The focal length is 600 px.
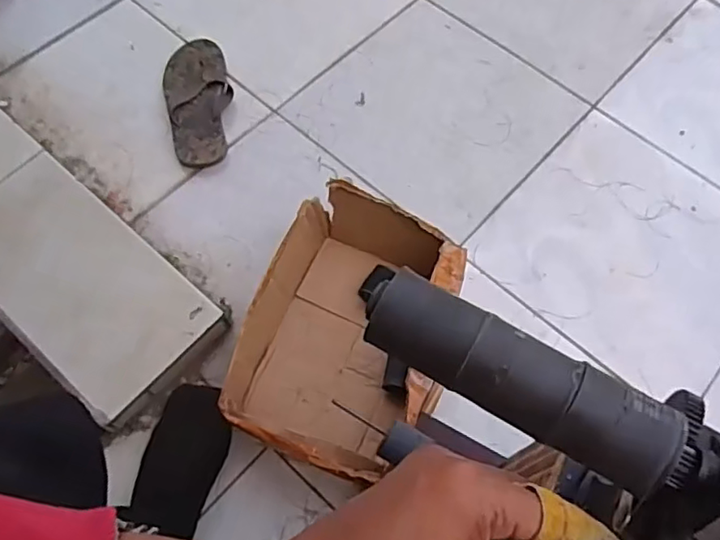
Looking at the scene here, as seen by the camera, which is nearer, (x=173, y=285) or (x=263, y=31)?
(x=173, y=285)

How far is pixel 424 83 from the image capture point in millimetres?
1044

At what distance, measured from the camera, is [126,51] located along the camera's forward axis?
1.07m

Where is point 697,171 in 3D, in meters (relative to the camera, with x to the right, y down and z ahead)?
(0.561, -0.164, 0.995)

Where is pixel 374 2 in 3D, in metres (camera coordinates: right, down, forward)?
(0.027, -0.501, 1.118)

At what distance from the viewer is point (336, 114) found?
3.372 feet

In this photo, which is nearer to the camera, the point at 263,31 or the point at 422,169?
the point at 422,169

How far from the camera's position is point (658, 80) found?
1074 mm

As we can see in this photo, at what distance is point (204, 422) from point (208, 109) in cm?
51.3

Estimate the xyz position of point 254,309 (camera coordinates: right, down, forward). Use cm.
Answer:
(-13.7, 5.1, 77.6)

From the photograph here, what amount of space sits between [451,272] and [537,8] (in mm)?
654

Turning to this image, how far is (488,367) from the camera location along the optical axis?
275 mm

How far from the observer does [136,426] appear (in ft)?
2.65

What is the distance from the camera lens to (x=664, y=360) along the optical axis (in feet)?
2.81

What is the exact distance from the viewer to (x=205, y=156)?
3.168ft

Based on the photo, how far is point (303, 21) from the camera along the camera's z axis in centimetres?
110.6

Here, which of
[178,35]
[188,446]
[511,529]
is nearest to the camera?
[511,529]

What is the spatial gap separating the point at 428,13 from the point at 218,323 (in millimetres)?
698

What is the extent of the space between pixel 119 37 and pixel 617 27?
3.011 feet

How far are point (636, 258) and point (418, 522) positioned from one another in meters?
0.80

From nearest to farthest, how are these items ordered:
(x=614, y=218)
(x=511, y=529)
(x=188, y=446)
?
1. (x=511, y=529)
2. (x=188, y=446)
3. (x=614, y=218)

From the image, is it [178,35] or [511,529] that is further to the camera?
[178,35]

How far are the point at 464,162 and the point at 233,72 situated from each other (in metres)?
0.43
